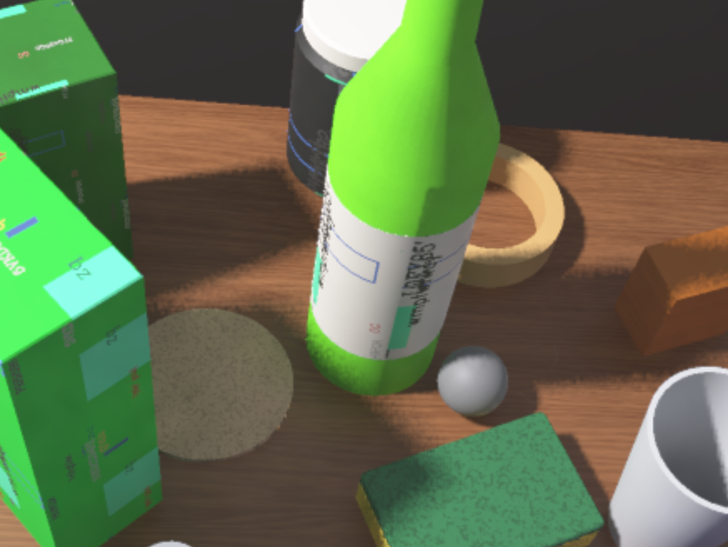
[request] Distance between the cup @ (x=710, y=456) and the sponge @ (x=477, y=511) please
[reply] 13.2 cm
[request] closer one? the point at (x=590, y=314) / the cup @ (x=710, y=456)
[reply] The cup @ (x=710, y=456)
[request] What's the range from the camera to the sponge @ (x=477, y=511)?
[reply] 58.2 cm
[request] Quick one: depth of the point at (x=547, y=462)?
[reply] 60.2 cm
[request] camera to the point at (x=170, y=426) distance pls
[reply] 61.8 cm
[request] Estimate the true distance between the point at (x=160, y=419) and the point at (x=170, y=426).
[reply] 0.7 cm
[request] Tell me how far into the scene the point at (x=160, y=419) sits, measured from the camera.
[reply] 61.9 cm
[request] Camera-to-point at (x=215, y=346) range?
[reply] 65.0 cm
